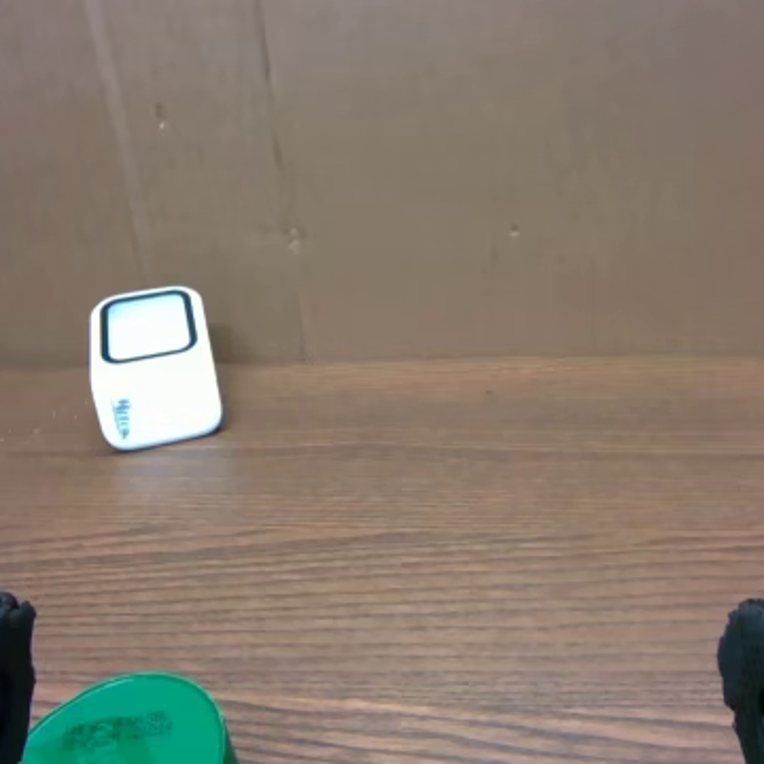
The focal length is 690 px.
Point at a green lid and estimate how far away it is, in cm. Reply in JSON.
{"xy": [143, 720], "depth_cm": 20.7}
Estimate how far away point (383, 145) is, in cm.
56.3
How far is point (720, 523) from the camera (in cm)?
39.8
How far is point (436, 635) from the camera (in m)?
0.337
